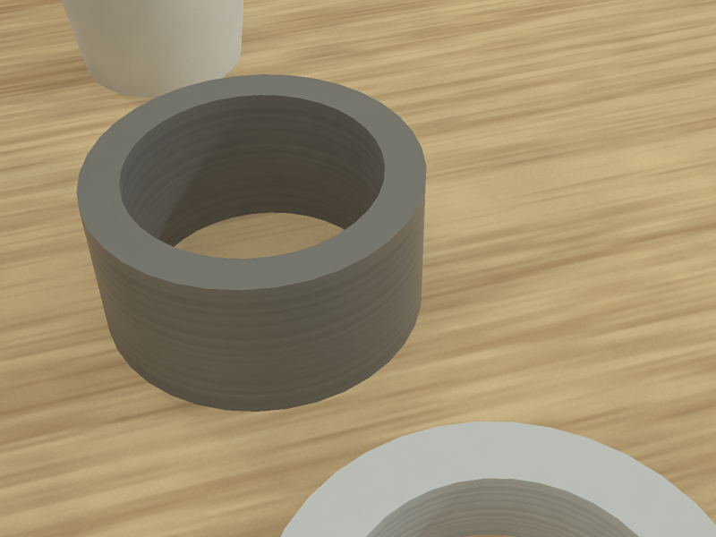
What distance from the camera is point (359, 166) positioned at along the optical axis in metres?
0.333

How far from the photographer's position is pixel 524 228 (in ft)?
1.174

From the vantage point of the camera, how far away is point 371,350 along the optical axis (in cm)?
30.3

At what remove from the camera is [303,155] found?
34.6 centimetres

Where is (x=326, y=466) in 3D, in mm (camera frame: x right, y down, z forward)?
(-9, 54, 287)

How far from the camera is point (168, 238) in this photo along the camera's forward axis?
0.349 m

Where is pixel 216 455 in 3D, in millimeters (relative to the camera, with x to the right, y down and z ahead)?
(-39, 51, 291)

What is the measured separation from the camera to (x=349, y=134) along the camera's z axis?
0.329 metres

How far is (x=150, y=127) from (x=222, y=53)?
0.107 meters

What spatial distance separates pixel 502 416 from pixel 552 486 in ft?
0.157

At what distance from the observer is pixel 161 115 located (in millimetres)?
325

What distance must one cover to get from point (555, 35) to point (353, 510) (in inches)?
10.50

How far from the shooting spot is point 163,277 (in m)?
0.272

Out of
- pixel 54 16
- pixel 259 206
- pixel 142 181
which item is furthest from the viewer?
pixel 54 16

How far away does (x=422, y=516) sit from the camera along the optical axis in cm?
25.8

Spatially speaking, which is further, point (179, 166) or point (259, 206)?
point (259, 206)

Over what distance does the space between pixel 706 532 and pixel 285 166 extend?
0.177 meters

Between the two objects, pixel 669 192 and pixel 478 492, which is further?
pixel 669 192

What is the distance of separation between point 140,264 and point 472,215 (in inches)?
5.13

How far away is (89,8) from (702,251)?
0.766 feet

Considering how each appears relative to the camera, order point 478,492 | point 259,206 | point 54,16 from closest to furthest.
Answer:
point 478,492, point 259,206, point 54,16

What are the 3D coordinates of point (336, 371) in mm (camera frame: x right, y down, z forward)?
(-6, 29, 299)

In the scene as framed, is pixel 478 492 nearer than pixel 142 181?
Yes
